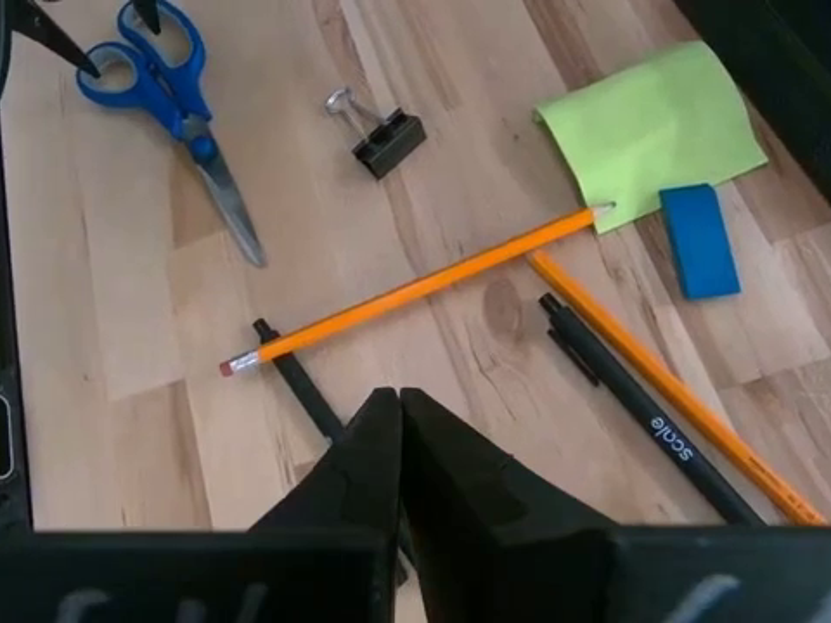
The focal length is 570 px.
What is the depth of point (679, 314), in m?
0.230
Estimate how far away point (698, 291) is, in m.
0.225
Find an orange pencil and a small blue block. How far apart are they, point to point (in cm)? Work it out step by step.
Orange pencil: pixel (577, 222), depth ≈ 24.1 cm
Small blue block: pixel (700, 251), depth ≈ 22.8 cm
Offset in the image plane ≈ 4.8 cm
Depth offset = 24.1 − 22.8 = 1.3 cm
Distance = √(offset in the image plane² + depth offset²) = √(4.8² + 1.3²) = 5.0 cm
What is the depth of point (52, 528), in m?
0.273
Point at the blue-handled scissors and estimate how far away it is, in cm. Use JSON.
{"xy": [161, 92], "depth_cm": 31.9}
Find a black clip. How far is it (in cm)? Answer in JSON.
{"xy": [385, 146], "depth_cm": 27.1}
